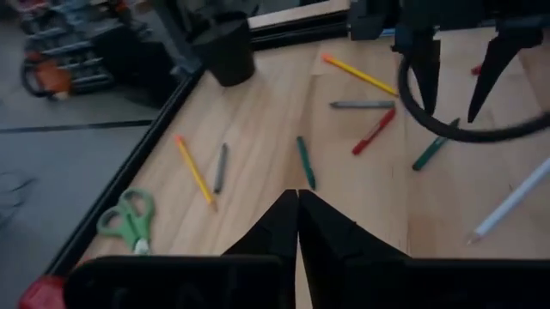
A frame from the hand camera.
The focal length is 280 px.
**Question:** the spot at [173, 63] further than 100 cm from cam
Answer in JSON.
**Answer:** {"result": true}

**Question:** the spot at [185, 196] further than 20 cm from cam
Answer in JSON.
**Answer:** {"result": true}

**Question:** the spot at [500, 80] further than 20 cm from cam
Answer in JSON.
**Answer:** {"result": true}

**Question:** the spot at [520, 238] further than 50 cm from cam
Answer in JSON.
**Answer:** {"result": false}

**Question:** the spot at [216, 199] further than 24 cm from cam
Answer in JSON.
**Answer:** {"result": true}

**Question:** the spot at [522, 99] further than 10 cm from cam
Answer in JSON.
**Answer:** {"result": true}

